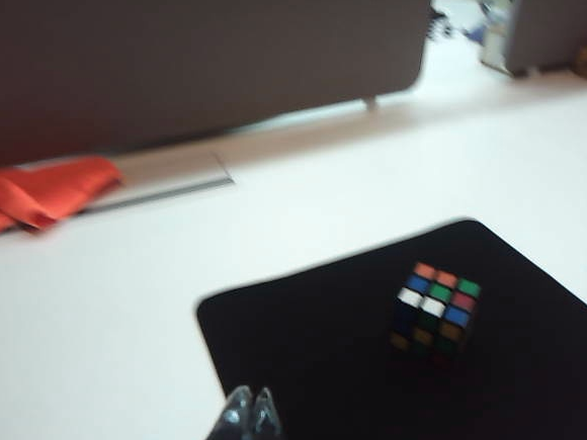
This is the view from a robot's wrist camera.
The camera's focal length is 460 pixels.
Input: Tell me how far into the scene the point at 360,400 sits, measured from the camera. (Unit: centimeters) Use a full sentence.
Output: Along the camera's viewing axis, the point at 360,400 is 38.1 cm out.
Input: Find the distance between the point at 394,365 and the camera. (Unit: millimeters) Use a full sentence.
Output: The range from the camera to the point at 394,365 is 407 mm.
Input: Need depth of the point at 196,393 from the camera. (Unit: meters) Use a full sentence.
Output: Measured from the camera, the point at 196,393 is 0.393 m away.
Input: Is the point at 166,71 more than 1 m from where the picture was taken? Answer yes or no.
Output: no
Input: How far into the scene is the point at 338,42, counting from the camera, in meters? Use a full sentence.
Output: The distance between the lens and the point at 338,42 is 0.748 m.
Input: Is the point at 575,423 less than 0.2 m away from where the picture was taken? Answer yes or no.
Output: no
